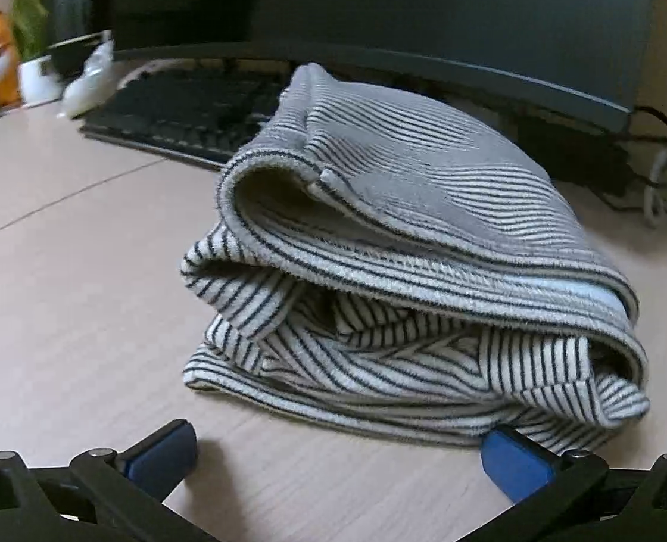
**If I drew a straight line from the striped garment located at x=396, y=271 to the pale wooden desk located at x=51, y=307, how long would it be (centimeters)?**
About 20.0 cm.

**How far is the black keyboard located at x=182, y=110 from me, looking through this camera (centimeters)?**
About 40.2 cm.

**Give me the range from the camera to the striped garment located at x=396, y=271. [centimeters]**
About 10.5 cm.

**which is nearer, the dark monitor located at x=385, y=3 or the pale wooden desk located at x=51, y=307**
The pale wooden desk.

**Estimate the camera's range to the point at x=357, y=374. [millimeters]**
About 126 mm.

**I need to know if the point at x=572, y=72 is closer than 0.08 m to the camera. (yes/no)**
No.

